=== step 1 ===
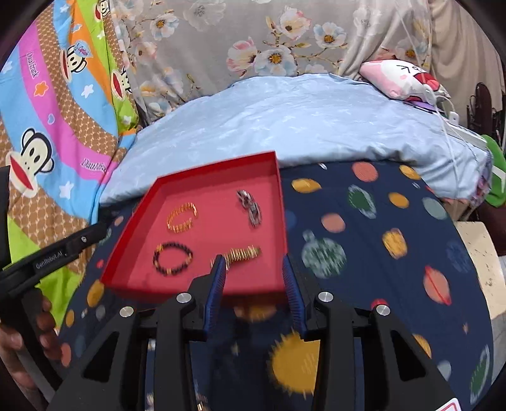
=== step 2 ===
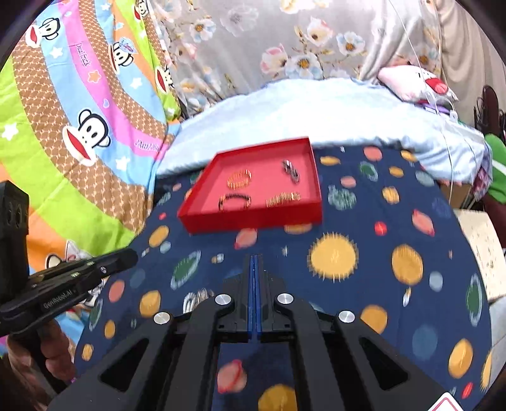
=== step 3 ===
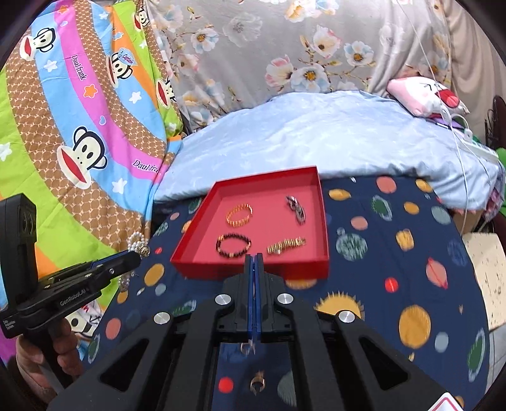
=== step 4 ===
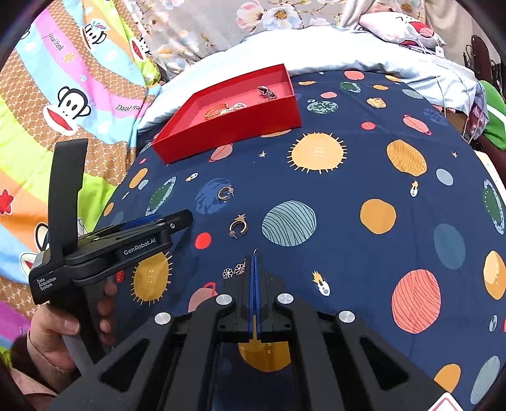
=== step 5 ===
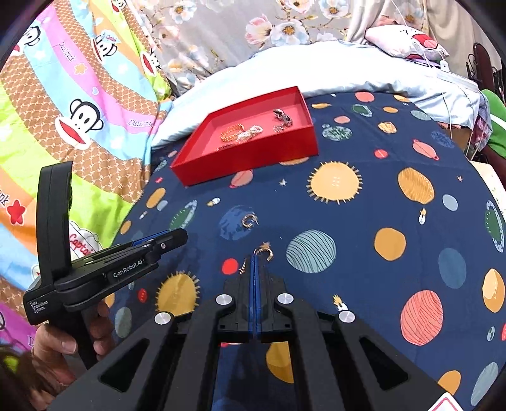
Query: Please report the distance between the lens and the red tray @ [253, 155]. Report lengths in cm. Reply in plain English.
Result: Depth: 28.2 centimeters.
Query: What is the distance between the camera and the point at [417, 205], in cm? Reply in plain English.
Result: Somewhere near 16.2 centimeters.
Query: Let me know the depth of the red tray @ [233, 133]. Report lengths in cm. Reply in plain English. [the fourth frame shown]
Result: 26.7 centimeters from the camera.
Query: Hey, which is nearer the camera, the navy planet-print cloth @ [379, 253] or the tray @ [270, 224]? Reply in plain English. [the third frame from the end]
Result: The navy planet-print cloth is the nearer one.
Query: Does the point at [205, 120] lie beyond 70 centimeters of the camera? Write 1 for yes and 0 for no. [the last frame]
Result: 0
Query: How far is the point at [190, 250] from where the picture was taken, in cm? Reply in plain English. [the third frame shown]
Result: Close to 34.6 centimeters.
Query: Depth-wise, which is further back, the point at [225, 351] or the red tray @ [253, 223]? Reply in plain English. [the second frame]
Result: The red tray @ [253, 223] is the farther one.
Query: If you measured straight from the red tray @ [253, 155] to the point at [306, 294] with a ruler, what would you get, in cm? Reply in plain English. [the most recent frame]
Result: That's roughly 20.6 centimeters.
